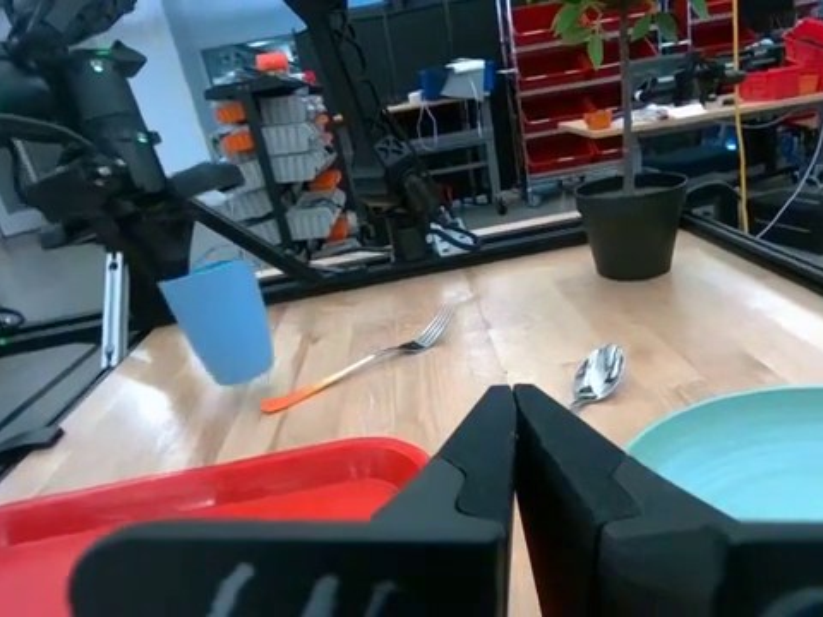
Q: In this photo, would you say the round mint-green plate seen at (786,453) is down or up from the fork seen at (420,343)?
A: down
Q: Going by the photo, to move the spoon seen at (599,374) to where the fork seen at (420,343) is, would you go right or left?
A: left
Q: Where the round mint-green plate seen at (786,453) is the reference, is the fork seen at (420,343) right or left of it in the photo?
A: left
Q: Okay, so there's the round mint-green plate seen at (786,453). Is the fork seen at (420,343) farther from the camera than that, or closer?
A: farther
